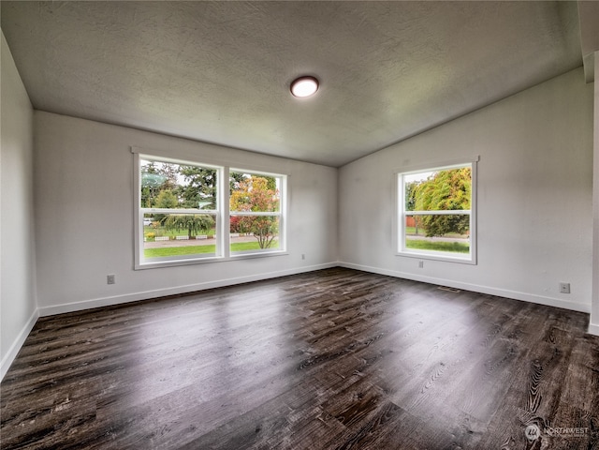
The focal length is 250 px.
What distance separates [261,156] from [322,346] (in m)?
3.41

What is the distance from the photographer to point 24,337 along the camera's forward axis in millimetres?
2232

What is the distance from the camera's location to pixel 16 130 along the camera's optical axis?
2.16 metres

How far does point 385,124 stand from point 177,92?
2905 mm

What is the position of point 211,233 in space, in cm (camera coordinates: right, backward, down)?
(-144, -402, 15)

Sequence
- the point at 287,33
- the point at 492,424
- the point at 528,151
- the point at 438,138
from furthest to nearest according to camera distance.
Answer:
the point at 438,138 > the point at 528,151 > the point at 287,33 > the point at 492,424

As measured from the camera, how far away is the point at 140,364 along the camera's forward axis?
74.1 inches

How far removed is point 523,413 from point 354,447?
1019mm

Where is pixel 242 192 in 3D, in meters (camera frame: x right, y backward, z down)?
(-1.01, -4.38, -0.58)

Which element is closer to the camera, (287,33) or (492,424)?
(492,424)

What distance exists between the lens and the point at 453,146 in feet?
12.9

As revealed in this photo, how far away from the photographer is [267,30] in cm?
201

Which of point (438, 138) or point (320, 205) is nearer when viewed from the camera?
point (438, 138)

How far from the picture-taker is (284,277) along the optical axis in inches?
183

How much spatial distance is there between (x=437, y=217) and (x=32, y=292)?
5.54m

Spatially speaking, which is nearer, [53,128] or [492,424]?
[492,424]

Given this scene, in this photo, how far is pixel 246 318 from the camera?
274 centimetres

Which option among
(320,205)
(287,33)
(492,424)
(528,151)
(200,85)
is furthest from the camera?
(320,205)

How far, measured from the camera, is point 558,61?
2.79 m

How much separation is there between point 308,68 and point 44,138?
3.05m

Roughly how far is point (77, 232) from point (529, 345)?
483 cm

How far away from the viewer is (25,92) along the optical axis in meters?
2.41

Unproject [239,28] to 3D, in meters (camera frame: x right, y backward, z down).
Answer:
(-0.48, -1.97, -1.57)
